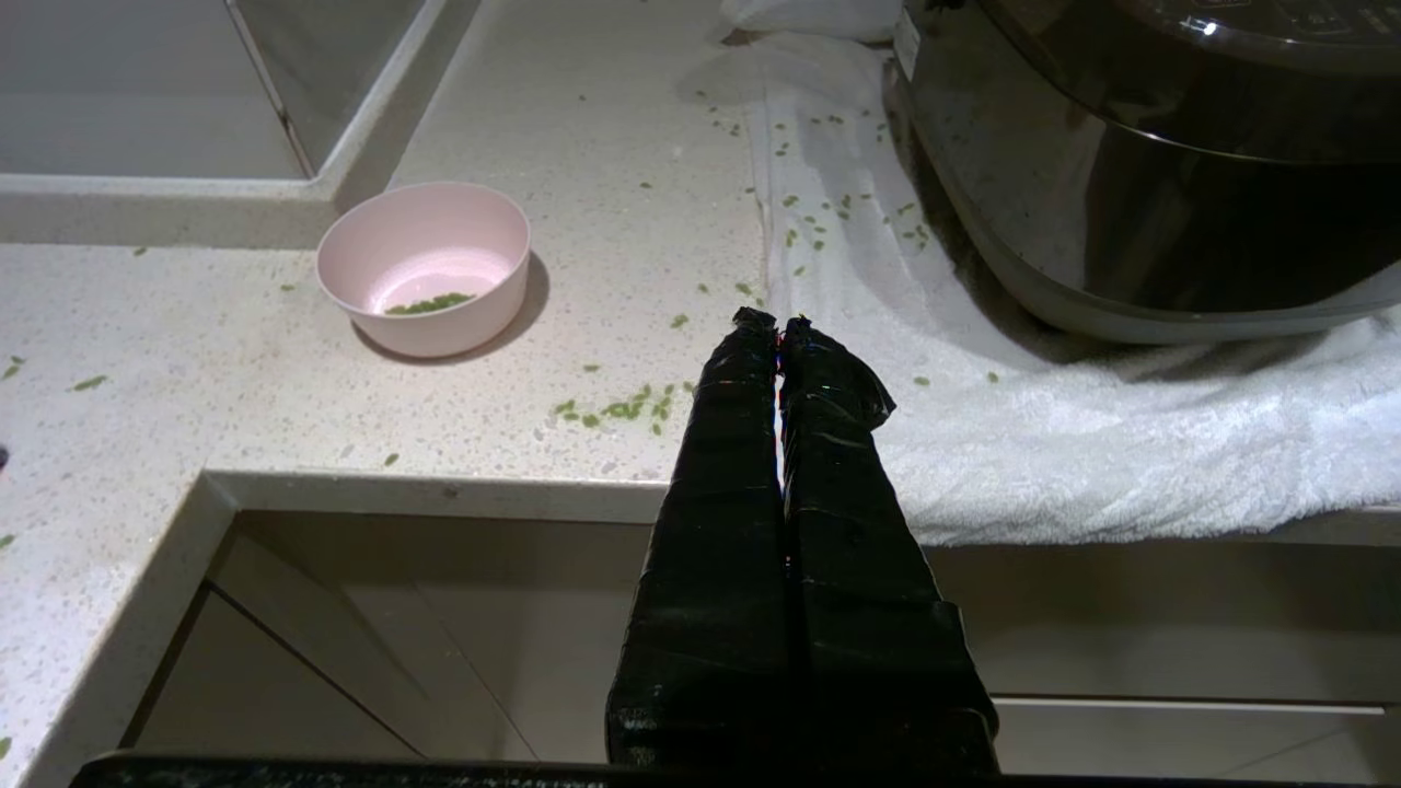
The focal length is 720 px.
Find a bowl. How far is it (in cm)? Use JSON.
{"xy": [426, 268], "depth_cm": 45.1}
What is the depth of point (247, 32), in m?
0.374
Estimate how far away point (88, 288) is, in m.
0.437
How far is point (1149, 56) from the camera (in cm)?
28.1
